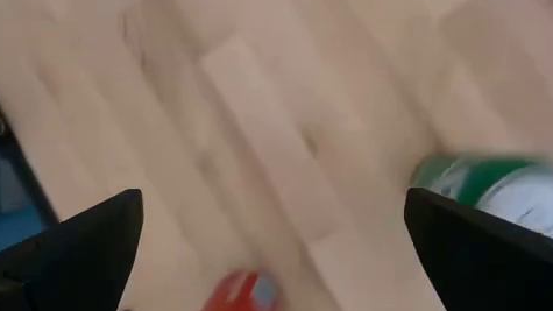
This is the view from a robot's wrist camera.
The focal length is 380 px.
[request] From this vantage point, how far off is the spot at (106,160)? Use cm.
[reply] 34.6 centimetres
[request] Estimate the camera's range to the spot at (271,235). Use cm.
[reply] 33.4 centimetres
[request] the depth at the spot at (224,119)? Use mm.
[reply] 332 millimetres
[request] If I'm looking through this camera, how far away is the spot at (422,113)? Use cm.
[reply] 31.4 centimetres
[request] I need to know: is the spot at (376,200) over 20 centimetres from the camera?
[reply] Yes
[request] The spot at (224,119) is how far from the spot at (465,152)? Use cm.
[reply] 19.8 centimetres
